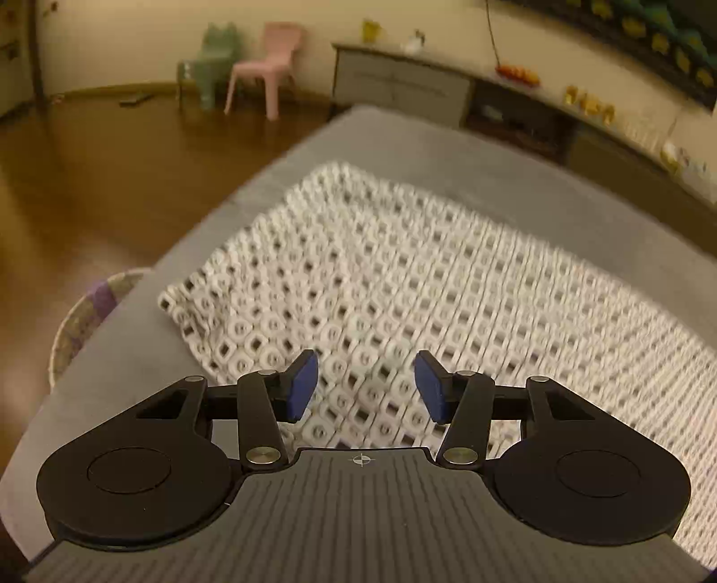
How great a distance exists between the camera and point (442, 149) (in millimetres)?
458

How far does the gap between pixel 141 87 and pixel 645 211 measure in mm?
3753

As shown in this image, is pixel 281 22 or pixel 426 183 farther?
pixel 281 22

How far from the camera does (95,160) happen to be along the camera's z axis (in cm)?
129.7

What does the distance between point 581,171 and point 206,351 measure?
1.644 m

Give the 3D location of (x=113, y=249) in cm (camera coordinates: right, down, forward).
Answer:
(-89.2, -9.8, 90.5)

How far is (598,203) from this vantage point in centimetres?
43.2

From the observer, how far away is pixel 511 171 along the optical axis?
0.440m

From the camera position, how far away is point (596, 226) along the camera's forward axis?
380 millimetres

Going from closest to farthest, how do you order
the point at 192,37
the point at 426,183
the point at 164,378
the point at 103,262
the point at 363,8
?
the point at 164,378, the point at 426,183, the point at 103,262, the point at 363,8, the point at 192,37

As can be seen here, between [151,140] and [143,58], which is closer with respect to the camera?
[151,140]

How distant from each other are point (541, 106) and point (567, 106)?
0.150m

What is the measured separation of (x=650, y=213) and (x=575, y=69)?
83.4 cm

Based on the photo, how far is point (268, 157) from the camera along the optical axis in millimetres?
1401

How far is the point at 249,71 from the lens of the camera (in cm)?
160.0

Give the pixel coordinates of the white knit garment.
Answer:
(381, 278)

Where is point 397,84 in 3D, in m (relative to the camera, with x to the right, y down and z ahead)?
(0.132, -0.903, 1.376)

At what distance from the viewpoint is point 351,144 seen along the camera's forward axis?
1.407 ft
